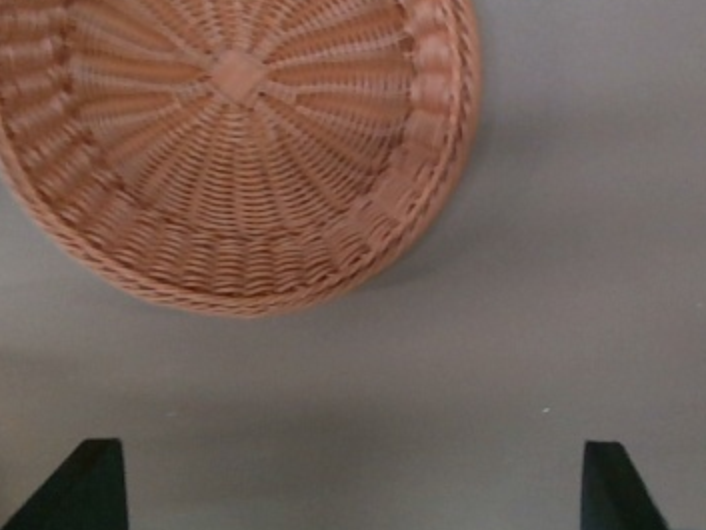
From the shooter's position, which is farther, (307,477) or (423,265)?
(307,477)

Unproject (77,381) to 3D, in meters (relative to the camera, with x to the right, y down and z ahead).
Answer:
(-0.199, 0.083, 0.589)

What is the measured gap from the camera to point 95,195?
0.506 m

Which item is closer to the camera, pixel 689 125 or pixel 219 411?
pixel 689 125

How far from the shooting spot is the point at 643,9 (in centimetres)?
46.3

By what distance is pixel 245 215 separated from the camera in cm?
51.6

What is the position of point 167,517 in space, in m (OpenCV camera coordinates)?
(-0.141, 0.192, 0.626)

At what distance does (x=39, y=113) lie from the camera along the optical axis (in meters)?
0.485

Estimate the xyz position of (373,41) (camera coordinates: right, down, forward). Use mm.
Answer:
(13, -139, 472)

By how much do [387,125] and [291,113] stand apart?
0.062 metres

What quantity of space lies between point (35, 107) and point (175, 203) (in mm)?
101

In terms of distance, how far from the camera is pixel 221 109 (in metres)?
0.498

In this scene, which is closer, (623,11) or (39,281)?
(623,11)

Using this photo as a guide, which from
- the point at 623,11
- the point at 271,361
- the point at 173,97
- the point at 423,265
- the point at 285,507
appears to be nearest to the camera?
the point at 623,11

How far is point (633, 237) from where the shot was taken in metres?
0.516

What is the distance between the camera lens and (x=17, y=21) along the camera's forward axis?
45.8 centimetres

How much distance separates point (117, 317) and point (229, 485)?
155mm

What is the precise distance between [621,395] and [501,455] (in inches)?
3.91

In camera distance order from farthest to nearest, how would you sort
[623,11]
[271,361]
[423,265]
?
[271,361] → [423,265] → [623,11]

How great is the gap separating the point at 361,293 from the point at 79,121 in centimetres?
21.6

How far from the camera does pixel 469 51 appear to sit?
0.429m

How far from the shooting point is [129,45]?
0.488 meters

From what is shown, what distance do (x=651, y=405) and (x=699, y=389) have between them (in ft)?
0.119
